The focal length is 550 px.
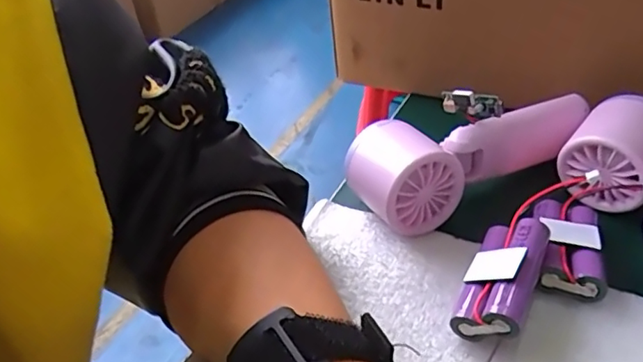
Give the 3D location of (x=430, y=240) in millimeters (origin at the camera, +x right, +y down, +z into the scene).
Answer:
(65, 35, 330)

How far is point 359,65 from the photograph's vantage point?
46.5 cm

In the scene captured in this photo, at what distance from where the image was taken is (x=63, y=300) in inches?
9.43

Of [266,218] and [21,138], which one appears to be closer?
[21,138]

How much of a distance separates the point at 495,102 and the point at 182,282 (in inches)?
8.03

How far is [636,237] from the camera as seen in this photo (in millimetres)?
332

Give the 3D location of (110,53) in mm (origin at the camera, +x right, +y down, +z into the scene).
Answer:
(-93, -56, 244)

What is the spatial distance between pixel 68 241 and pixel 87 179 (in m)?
0.027

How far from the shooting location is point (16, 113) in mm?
221

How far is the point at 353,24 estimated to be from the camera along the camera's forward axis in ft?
1.448

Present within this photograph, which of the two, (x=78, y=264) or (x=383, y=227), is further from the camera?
(x=383, y=227)

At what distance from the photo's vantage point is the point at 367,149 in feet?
1.126

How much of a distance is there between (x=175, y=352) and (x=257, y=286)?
971mm

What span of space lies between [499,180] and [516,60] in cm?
29.9

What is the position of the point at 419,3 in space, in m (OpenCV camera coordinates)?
(0.073, -0.130, 0.404)

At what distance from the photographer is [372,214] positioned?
348mm

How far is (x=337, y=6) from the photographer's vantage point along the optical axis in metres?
0.445

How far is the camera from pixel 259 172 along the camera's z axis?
304mm

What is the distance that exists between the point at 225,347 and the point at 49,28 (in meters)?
0.154

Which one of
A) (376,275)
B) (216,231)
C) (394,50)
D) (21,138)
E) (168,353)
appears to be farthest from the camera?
(168,353)

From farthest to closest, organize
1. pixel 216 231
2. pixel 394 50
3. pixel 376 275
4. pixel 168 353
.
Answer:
pixel 168 353 > pixel 394 50 > pixel 376 275 > pixel 216 231

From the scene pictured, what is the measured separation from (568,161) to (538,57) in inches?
11.18
